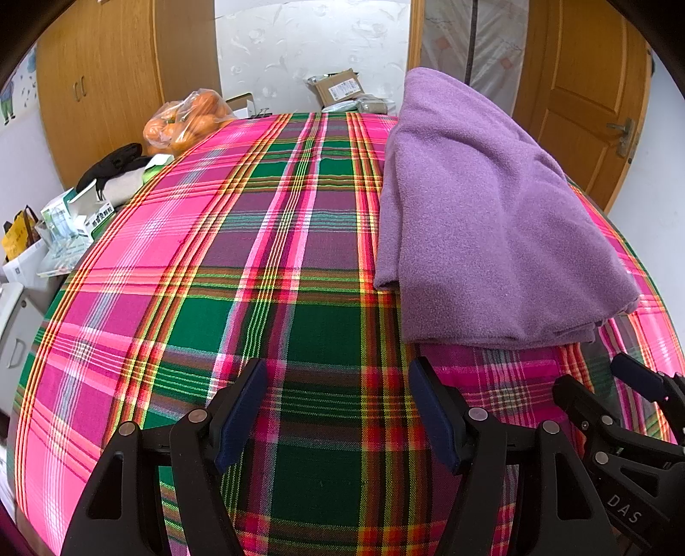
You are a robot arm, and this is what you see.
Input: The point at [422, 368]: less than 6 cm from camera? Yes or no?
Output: No
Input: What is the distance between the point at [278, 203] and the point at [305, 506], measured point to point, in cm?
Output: 22 cm
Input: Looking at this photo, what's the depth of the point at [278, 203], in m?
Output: 0.22 m
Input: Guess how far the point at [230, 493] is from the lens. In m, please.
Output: 0.09 m
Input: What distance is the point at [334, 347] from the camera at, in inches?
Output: 5 in
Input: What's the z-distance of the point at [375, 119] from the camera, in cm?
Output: 43 cm
